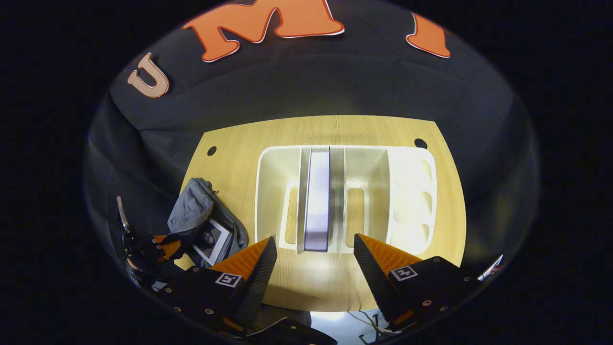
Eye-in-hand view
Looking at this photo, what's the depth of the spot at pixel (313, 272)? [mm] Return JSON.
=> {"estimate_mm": 327}
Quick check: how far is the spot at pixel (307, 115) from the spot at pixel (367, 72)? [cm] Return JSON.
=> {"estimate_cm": 30.1}
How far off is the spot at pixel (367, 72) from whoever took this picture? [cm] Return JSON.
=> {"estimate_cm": 29.7}
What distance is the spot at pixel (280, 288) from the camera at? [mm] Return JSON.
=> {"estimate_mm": 319}
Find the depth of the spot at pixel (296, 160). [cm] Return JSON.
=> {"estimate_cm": 32.2}
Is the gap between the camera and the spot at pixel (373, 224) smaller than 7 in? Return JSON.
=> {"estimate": false}
